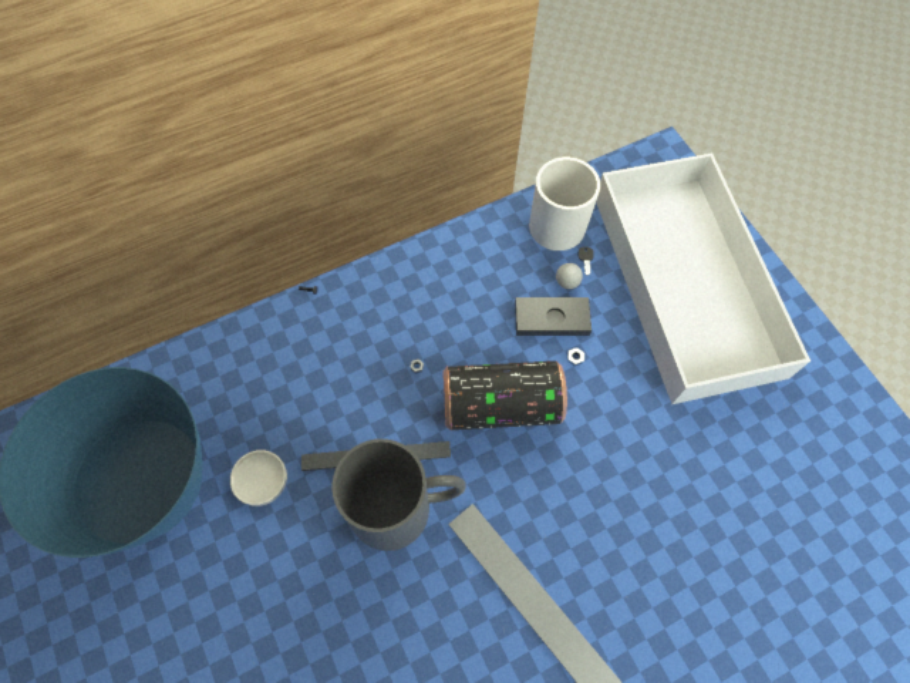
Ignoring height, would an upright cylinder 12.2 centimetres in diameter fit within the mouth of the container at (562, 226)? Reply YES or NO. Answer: NO
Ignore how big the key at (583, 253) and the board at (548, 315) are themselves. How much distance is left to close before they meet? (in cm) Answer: 3.6
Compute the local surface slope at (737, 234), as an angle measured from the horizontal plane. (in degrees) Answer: 89
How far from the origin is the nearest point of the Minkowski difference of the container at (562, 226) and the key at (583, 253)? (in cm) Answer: 0.7
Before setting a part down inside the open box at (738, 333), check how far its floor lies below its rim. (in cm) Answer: 4.7
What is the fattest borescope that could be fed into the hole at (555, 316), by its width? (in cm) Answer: 2.1
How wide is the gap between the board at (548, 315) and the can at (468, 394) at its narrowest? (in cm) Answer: 5.0
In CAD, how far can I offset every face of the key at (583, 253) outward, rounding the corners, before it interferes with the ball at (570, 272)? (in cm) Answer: 1.3
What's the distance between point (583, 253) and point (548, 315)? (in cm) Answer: 9.7
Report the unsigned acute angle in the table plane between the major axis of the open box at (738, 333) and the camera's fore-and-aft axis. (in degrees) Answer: 14
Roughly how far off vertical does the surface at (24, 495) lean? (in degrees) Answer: 14
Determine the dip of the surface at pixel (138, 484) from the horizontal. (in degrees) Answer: 0
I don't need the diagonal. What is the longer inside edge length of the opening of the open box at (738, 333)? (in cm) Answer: 27.0
